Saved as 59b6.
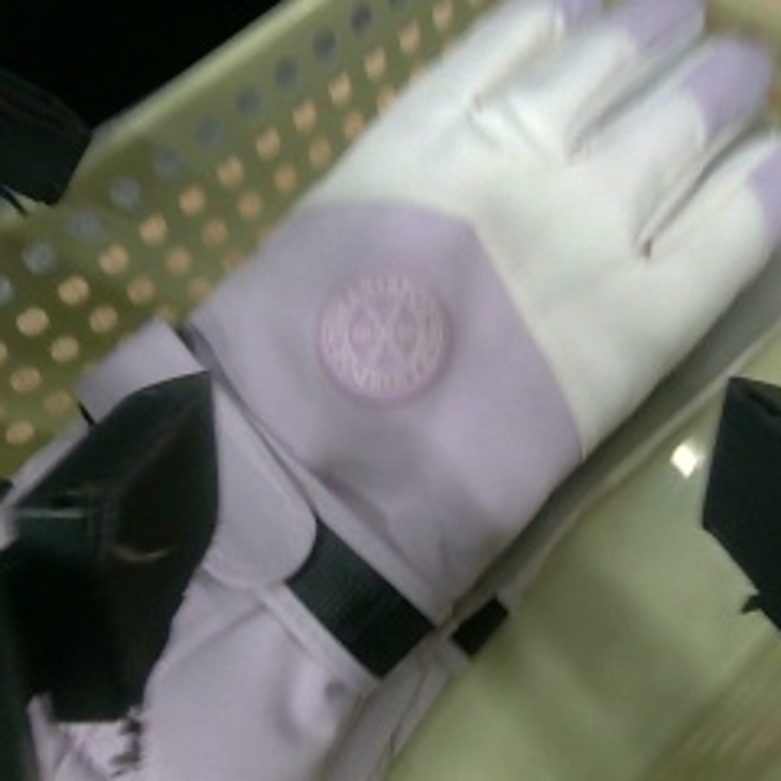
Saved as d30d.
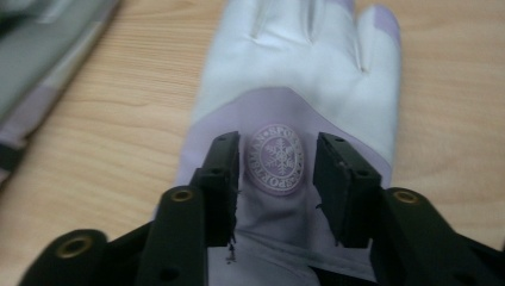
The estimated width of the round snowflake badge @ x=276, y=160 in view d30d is 21 millimeters.
